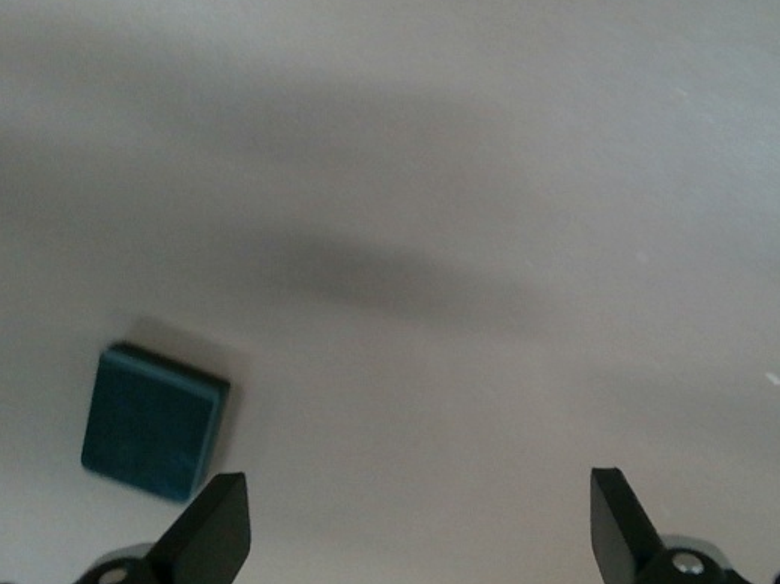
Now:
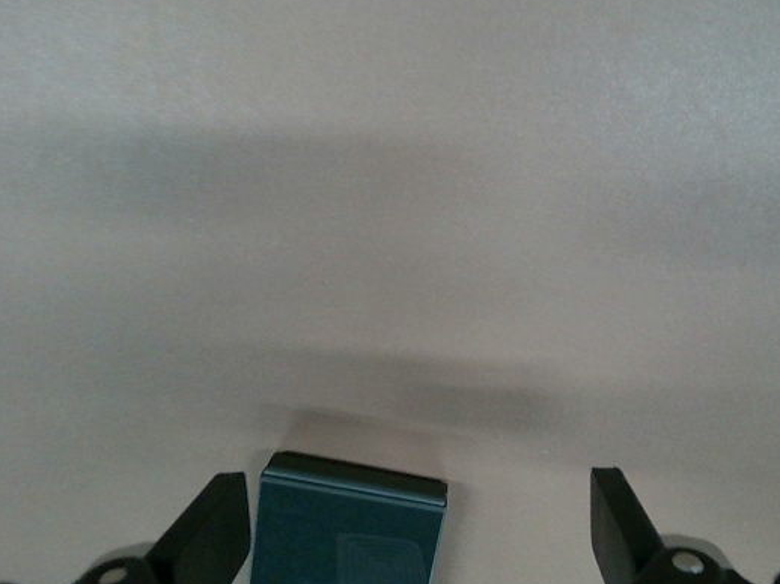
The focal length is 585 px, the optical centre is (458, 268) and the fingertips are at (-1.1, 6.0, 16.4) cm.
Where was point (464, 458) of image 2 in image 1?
[243, 369]
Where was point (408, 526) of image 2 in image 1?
[192, 406]
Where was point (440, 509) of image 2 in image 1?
[214, 400]
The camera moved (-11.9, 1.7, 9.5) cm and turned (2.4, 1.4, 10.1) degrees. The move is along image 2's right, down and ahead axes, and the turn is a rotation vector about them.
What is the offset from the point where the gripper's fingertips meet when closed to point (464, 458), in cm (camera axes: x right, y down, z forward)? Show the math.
Same point in image 1: (243, 369)
Lens distortion: small
Corrected for the turn = (243, 369) rotated by (-2.4, -1.4, -10.1) degrees = (248, 434)
Disparity in x = 248 − 464 = -216 px
Pixels from centre = 248 − 458 = -210 px
Depth = (focal length × move right − pixels from centre × move ahead) ÷ disparity = (585 × (-11.9) − (-210) × 9.5) ÷ (-216) = (-6961.5 − (-1995)) ÷ (-216) = -4966.5 ÷ (-216) = 23.0 cm
Right of the camera = (x − centre x) × depth ÷ focal length = (464 − 458) × 23.0 ÷ 585 = 0.2 cm
Down from the camera = (y − centre y) × depth ÷ focal length = (458 − 268) × 23.0 ÷ 585 = 7.5 cm
Offset = (right, down, depth) − fingertips = (0.2, 7.5, 23.0) − (-1.1, 6.0, 16.4) = (1.3, 1.5, 6.6) cm
Is that point where the fingertips would close? no
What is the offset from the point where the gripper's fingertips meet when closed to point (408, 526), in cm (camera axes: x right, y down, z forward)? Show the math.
Same point in image 1: (192, 406)
Lens distortion: small
Corrected for the turn = (192, 406) rotated by (-2.4, -1.4, -10.1) degrees = (202, 481)
Disparity in x = 202 − 408 = -206 px
Pixels from centre = 202 − 458 = -256 px
Depth = (focal length × move right − pixels from centre × move ahead) ÷ disparity = (585 × (-11.9) − (-256) × 9.5) ÷ (-206) = (-6961.5 − (-2432)) ÷ (-206) = -4529.5 ÷ (-206) = 22.0 cm
Right of the camera = (x − centre x) × depth ÷ focal length = (408 − 458) × 22.0 ÷ 585 = -1.9 cm
Down from the camera = (y − centre y) × depth ÷ focal length = (526 − 268) × 22.0 ÷ 585 = 9.7 cm
Offset = (right, down, depth) − fingertips = (-1.9, 9.7, 22.0) − (-1.1, 6.0, 16.4) = (-0.8, 3.7, 5.6) cm
Is that point where the fingertips would close? no
